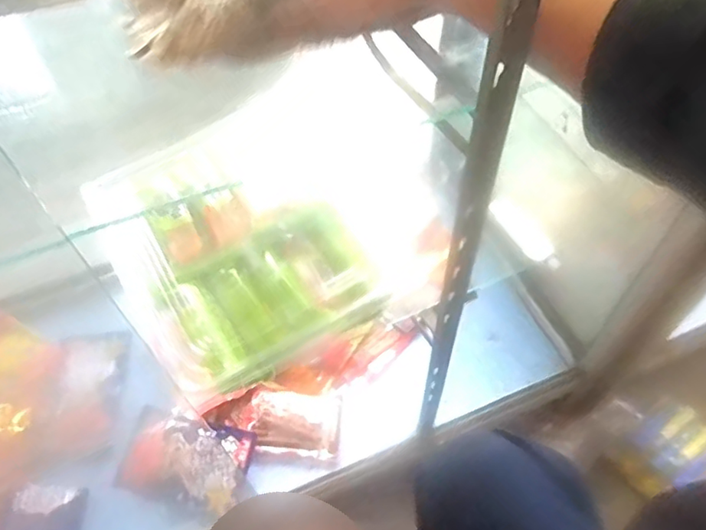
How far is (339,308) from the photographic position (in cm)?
58.3

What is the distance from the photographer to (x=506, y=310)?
951mm

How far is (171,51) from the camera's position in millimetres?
373

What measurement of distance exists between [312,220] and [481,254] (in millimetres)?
333

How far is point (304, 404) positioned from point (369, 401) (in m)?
0.098

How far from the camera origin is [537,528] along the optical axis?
523 mm

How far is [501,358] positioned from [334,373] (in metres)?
0.266

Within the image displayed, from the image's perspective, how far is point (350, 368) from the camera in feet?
2.978

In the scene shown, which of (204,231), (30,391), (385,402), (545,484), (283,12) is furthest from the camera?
(30,391)

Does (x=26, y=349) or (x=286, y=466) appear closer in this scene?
(x=286, y=466)

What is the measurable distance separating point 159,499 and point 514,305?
0.609 meters

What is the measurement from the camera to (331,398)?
88.3 centimetres

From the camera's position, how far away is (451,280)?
0.516 metres

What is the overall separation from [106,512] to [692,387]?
897 millimetres

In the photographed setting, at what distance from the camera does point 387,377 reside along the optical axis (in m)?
0.905

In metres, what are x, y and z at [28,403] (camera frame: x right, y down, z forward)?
(-0.531, 0.227, 0.960)

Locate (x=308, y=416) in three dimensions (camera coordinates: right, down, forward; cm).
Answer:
(-6.6, 22.3, 86.4)

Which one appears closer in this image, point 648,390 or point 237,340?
point 237,340

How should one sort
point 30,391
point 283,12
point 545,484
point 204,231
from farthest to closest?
point 30,391 → point 204,231 → point 545,484 → point 283,12

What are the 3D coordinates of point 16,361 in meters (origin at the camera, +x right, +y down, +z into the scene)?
(-0.560, 0.160, 0.974)

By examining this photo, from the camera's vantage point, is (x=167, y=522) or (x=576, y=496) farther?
(x=167, y=522)

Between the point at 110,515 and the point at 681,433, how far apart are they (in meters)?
0.839

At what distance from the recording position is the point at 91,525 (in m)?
0.799
